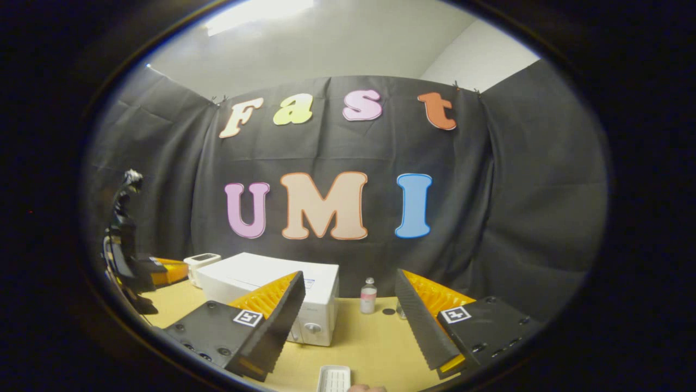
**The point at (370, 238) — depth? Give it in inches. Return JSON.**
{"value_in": 28.2}

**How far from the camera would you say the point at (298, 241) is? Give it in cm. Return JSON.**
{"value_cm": 72.6}

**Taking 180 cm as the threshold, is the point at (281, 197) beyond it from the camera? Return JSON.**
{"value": false}

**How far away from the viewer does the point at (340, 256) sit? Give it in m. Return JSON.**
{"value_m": 0.715}

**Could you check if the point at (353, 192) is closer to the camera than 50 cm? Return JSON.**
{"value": false}

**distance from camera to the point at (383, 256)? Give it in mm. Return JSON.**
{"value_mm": 712}

